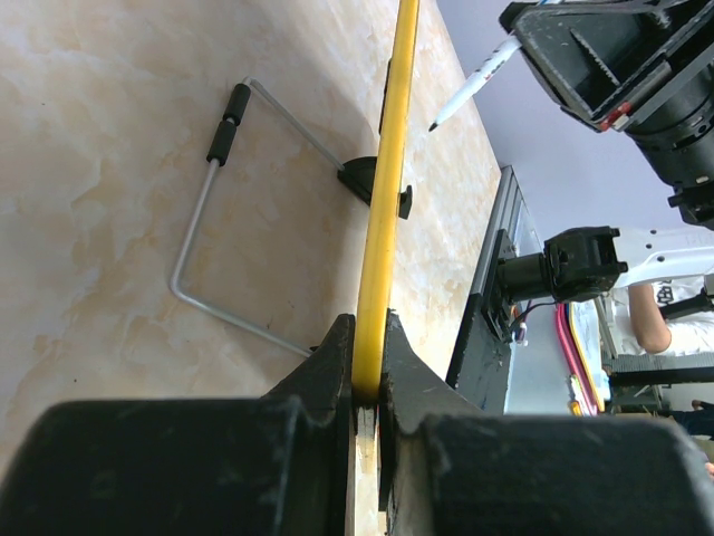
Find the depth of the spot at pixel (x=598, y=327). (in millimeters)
1230 millimeters.
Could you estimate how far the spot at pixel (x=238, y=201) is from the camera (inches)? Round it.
10 inches.
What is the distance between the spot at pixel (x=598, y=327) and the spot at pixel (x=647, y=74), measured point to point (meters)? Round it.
1.13 meters.
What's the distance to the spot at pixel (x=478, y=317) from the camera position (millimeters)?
517 millimeters.
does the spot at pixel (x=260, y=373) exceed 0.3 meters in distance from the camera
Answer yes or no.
No.
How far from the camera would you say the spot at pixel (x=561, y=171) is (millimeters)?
801 millimeters.
